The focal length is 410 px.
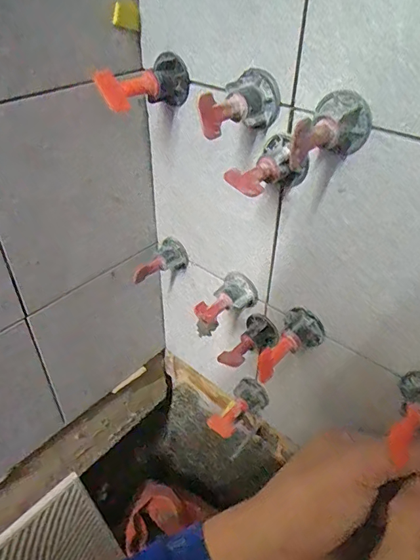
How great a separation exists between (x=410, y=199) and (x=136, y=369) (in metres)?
0.336

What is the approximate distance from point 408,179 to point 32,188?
0.228 meters

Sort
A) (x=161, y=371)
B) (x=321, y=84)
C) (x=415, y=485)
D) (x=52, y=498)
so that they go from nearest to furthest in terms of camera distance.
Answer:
(x=321, y=84) → (x=415, y=485) → (x=52, y=498) → (x=161, y=371)

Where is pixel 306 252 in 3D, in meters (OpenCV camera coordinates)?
(0.064, -0.019, 0.277)

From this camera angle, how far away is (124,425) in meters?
0.499

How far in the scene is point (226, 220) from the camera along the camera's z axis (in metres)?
0.325

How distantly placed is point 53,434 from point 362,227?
1.104 feet

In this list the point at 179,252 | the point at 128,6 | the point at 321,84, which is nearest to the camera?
the point at 321,84

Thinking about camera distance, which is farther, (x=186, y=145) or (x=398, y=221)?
(x=186, y=145)

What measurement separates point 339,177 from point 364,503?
0.616ft

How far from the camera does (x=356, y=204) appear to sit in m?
0.238

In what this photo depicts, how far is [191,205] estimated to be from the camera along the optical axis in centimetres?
34.7

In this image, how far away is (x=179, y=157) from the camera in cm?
32.8

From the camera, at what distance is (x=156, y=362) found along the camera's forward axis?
488mm

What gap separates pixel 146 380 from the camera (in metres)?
0.490

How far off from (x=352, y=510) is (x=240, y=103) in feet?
0.786

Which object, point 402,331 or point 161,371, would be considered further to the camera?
point 161,371

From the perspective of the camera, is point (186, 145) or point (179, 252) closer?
point (186, 145)

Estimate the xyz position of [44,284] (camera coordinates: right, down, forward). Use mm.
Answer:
(-132, 3, 330)

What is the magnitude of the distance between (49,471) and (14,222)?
0.909ft

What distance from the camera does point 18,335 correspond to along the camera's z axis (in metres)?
0.312

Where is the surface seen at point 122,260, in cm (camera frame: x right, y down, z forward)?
(-7.9, -1.7, 37.2)

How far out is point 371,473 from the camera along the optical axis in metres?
0.239
